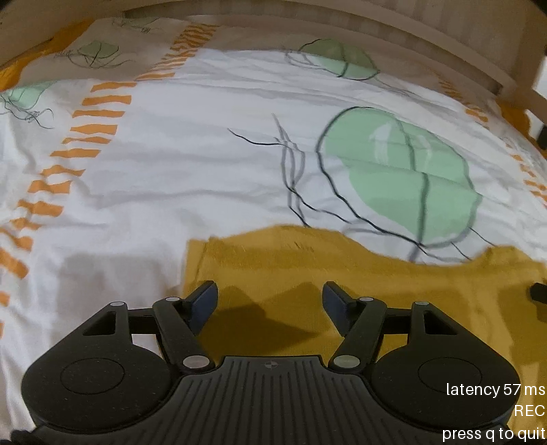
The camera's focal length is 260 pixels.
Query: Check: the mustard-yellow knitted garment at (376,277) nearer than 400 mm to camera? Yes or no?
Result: Yes.
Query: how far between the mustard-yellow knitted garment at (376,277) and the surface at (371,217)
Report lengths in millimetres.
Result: 73
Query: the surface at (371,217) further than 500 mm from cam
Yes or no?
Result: No.
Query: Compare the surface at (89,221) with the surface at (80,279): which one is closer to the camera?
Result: surface at (80,279)
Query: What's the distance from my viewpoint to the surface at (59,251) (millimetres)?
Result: 160
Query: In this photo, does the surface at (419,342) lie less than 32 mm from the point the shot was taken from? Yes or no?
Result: No.
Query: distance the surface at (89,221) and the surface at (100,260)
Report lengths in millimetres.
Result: 45
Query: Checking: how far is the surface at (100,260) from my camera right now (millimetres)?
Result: 162
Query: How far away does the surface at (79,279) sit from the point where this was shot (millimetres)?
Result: 149
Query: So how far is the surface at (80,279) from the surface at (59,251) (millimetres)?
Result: 42
